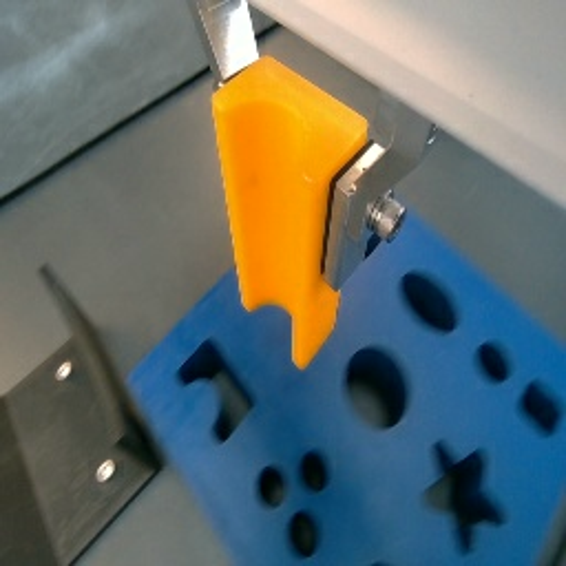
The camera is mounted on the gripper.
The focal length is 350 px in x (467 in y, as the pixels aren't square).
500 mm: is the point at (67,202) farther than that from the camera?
no

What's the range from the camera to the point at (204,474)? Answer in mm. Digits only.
209

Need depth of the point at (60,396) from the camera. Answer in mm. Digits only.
274

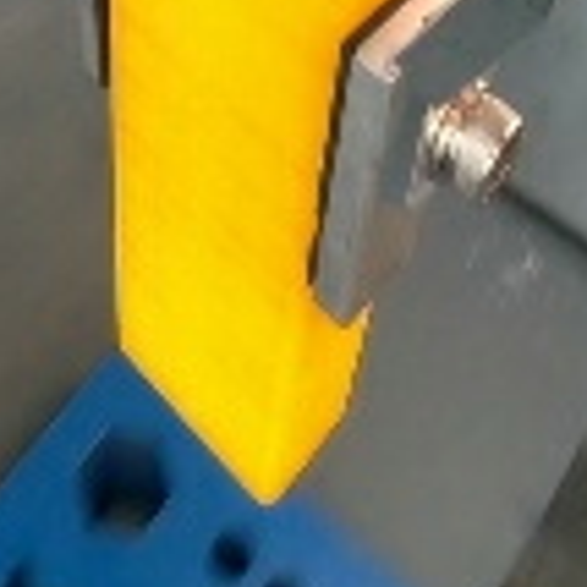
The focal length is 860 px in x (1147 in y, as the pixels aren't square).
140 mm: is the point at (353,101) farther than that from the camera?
no

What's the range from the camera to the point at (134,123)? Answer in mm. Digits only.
153

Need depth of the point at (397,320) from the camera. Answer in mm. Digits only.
506

